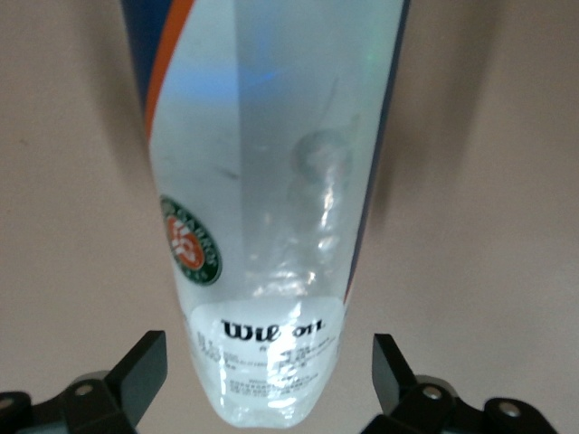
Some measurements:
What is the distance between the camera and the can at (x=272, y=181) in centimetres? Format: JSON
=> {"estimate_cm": 8.3}
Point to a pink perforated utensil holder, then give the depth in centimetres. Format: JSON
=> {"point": null, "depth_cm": null}
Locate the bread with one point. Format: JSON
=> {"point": null}
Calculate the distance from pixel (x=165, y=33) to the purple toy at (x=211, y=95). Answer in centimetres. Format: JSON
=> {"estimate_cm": null}
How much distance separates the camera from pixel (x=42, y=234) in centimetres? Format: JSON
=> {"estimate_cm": 18.3}
